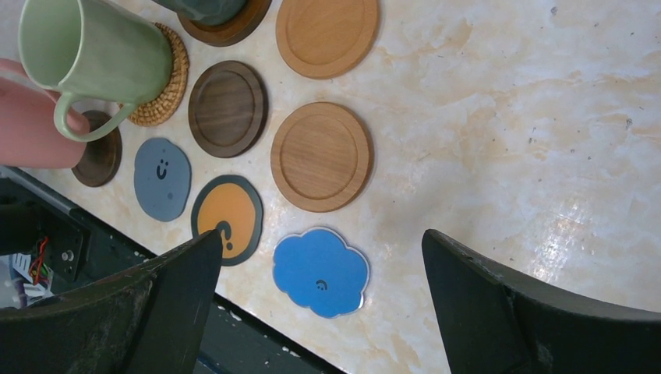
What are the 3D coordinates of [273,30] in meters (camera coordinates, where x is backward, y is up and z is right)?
(-0.296, 0.140, -0.051)

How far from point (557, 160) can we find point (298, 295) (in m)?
0.222

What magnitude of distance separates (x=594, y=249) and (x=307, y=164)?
0.207 metres

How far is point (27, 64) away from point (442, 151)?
0.346 meters

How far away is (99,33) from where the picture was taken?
0.261 meters

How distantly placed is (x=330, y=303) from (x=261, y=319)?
0.075 meters

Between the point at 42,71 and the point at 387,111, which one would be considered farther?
the point at 42,71

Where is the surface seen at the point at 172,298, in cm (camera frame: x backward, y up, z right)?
(-10.0, -3.2, -4.7)

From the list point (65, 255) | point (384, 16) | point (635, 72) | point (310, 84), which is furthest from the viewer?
point (65, 255)

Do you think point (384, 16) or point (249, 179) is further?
point (249, 179)

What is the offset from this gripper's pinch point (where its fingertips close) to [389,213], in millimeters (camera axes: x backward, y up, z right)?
(-112, 2, 49)

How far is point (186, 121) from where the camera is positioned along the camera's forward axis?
338 millimetres

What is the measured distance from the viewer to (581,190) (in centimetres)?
21.2

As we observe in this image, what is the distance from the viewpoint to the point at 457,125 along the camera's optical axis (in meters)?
0.240

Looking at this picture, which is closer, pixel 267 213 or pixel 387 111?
pixel 387 111

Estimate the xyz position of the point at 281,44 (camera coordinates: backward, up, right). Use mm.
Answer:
(-287, 124, -43)

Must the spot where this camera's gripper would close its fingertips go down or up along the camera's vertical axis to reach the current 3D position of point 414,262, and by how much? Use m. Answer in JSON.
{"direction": "down", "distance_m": 0.035}

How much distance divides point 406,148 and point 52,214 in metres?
0.444

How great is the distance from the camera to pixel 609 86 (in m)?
0.205

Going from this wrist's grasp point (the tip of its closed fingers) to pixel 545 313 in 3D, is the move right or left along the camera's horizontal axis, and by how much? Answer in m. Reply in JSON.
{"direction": "right", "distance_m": 0.047}

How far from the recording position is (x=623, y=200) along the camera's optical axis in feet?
0.668

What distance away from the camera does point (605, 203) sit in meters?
0.207

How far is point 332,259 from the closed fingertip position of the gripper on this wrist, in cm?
13.5

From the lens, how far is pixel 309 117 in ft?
0.917

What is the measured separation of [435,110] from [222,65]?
0.198 m

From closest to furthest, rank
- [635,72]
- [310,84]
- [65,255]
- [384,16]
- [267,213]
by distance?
[635,72] < [384,16] < [310,84] < [267,213] < [65,255]

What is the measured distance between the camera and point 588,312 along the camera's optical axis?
6.2 centimetres
